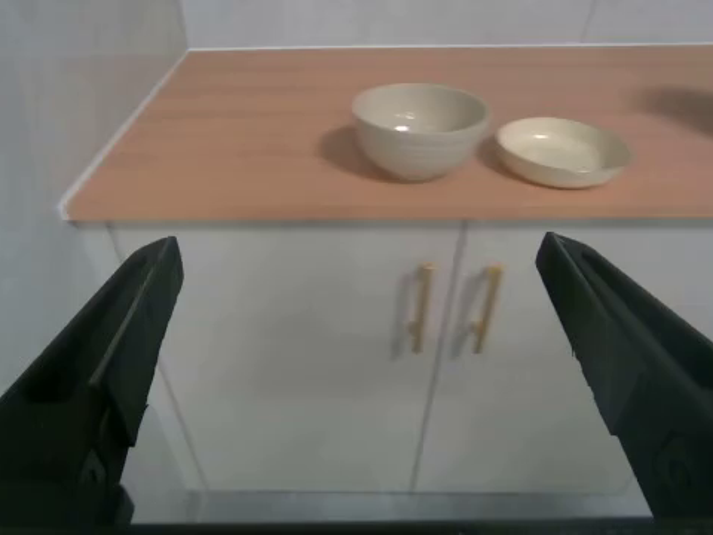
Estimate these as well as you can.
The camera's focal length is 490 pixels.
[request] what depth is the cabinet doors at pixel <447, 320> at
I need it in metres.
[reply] 0.583
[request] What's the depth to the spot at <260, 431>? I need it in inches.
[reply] 28.7
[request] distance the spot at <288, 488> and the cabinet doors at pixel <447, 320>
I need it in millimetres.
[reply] 491
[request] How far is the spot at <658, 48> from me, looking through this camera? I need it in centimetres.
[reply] 89.9
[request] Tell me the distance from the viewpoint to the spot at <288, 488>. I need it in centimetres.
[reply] 85.9
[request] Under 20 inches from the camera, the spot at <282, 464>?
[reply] No.
